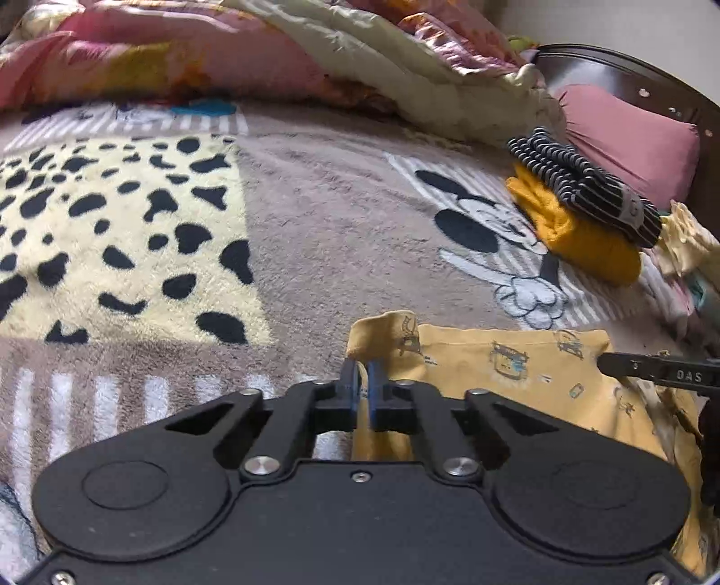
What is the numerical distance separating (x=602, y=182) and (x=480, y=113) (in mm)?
313

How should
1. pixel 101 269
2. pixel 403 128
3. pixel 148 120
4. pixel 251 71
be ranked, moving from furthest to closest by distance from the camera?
1. pixel 403 128
2. pixel 251 71
3. pixel 148 120
4. pixel 101 269

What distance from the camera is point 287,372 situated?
147mm

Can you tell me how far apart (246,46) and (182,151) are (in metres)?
0.237

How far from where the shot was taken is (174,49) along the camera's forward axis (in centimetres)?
32.8

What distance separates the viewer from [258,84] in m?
0.401

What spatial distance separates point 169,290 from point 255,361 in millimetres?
62

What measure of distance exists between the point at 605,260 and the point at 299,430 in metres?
0.403

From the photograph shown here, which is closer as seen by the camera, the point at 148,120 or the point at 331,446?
the point at 331,446

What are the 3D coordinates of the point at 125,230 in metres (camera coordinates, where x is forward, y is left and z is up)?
(0.171, 0.150, 0.038)

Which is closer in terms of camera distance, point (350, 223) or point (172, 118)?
point (350, 223)

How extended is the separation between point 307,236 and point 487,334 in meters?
0.133

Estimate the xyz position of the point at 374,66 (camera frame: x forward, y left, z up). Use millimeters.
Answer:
(426, -18, 338)

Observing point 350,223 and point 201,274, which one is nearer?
point 201,274

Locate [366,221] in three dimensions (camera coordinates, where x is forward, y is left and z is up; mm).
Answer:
(258, -3, 54)

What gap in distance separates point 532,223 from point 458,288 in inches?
8.66

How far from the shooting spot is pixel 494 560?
1.41 inches

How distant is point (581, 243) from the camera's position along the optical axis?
0.316m

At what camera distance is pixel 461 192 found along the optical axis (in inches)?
14.57

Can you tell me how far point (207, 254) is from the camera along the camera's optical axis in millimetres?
181

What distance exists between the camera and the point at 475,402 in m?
0.087

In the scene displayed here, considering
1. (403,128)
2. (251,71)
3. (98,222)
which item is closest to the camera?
(98,222)

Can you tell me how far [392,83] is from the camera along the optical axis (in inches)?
17.75
